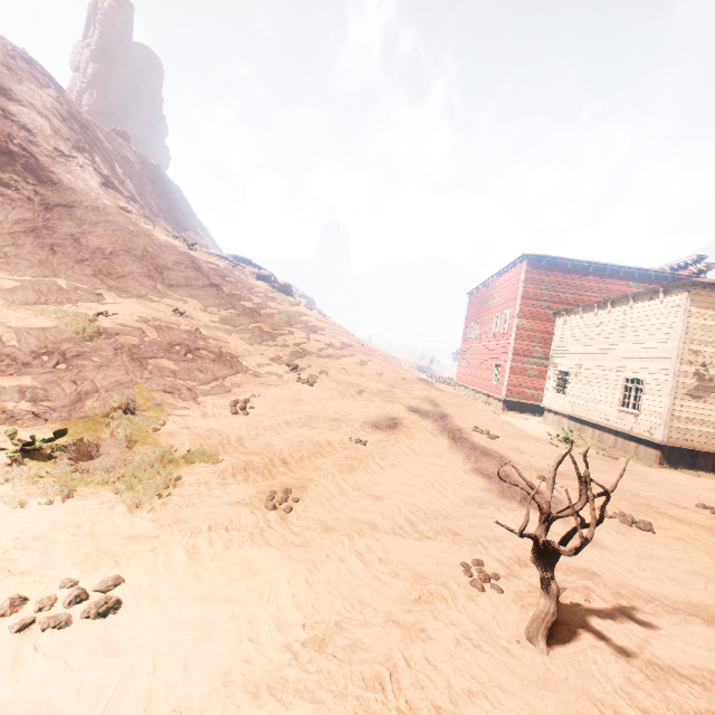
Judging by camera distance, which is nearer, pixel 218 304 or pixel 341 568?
pixel 341 568

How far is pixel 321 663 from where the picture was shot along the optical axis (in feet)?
9.46

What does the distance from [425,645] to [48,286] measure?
44.9 ft

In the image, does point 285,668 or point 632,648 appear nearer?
point 285,668

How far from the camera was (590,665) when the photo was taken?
130 inches

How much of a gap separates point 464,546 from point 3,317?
11090mm

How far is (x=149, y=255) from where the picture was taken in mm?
15070

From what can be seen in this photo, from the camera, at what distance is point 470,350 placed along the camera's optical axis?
36.2m

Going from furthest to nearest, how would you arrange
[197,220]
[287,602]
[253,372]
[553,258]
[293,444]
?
[197,220] > [553,258] > [253,372] > [293,444] > [287,602]

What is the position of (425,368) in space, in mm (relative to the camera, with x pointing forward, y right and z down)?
(67938, 12844, 2017)

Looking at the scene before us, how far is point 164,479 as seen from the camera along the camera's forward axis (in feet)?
18.4

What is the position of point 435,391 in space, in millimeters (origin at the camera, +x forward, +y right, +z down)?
(14039, 3049, 1338)

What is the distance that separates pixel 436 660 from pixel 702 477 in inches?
617

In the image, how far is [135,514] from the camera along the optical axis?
4.69m

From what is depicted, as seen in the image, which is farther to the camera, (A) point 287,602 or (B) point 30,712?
(A) point 287,602

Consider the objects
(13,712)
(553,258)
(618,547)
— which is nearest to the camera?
(13,712)

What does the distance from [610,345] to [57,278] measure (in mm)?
23154

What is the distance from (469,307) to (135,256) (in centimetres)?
3301

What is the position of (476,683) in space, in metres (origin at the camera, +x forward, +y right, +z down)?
(2.93, 0.98, 2.67)

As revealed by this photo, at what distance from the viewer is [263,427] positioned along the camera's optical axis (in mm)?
8586

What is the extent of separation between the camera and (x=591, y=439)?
1816cm

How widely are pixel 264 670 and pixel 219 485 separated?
3.46 meters

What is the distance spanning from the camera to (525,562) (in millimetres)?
4973
